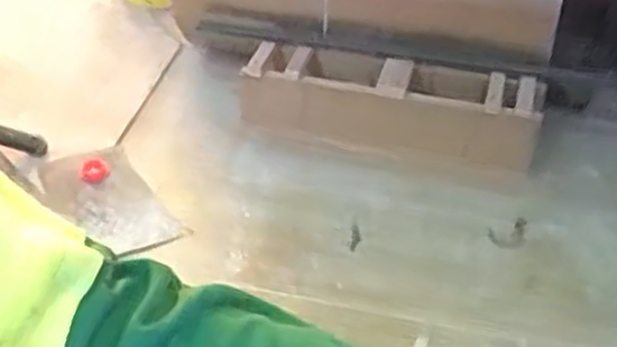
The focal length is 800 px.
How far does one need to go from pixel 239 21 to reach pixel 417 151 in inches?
13.59

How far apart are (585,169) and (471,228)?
0.560 feet

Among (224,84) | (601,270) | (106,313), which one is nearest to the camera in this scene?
(106,313)

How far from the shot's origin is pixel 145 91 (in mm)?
1376

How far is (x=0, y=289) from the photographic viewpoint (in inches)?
8.25

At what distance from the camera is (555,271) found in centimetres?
105.8

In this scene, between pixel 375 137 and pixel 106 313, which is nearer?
pixel 106 313

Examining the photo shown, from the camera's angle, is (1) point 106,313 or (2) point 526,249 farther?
(2) point 526,249

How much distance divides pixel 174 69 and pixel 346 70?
1.007 feet

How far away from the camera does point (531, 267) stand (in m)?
1.062

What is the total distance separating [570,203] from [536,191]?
0.154 ft

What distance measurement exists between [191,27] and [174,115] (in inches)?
5.74

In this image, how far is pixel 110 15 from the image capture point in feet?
5.100

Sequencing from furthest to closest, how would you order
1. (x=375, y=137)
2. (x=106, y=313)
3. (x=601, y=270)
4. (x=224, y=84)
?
(x=224, y=84) → (x=375, y=137) → (x=601, y=270) → (x=106, y=313)

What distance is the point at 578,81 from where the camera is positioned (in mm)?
1076

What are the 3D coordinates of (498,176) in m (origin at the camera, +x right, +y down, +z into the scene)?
(0.259, 0.005, 1.093)

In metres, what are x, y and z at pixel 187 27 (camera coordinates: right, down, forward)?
(-0.196, -0.237, 1.307)

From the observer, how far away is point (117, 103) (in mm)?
1397

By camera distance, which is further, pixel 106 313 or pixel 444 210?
pixel 444 210

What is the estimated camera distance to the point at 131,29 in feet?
4.852

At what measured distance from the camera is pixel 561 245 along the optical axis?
3.475 ft

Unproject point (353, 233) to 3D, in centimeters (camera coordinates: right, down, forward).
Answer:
(6.3, 8.2, 110.5)

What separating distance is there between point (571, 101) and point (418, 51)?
0.220m
